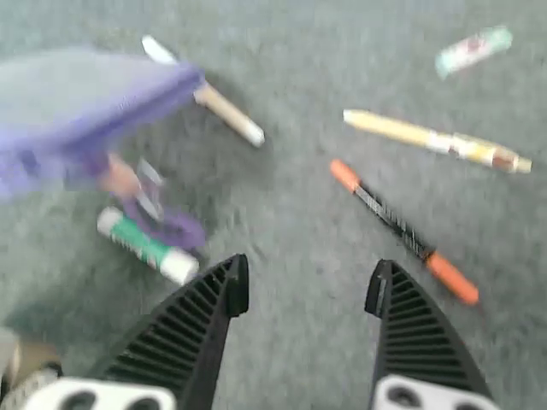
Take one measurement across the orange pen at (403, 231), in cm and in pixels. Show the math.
Real span ≈ 13.8 cm
Edge pixels: (331, 164), (477, 301)
Span in pixels = √((477 − 331)² + (301 − 164)²) = 200 px
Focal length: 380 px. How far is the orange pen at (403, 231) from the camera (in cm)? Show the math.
Distance = focal length × real span ÷ span in pixels = 380 × 13.8 ÷ 200 = 26.2 cm
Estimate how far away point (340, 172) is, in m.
0.291
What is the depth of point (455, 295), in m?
0.270
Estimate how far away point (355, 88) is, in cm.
31.6
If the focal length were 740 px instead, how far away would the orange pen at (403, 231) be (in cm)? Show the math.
Distance = focal length × real span ÷ span in pixels = 740 × 13.8 ÷ 200 = 51.1 cm
